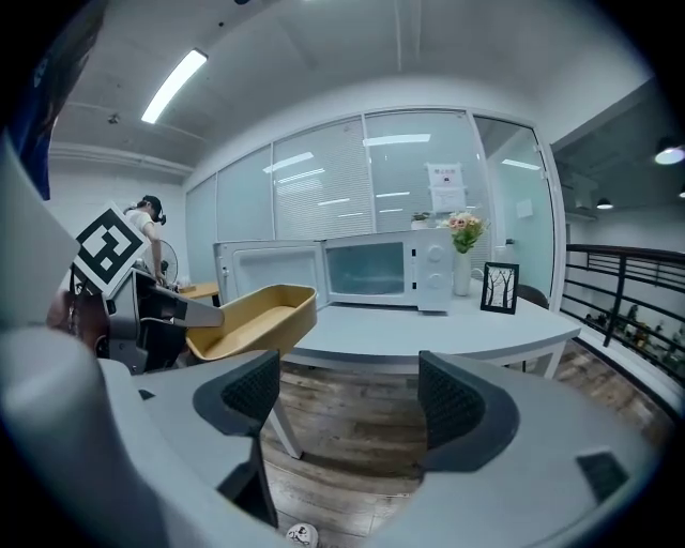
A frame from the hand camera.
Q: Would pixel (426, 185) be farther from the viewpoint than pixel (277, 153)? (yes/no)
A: No.
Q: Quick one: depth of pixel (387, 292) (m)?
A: 0.55 meters.
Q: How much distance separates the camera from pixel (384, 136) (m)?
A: 1.26 meters.
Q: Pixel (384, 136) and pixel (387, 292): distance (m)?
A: 1.58 meters.
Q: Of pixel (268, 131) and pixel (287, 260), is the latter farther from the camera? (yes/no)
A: No.
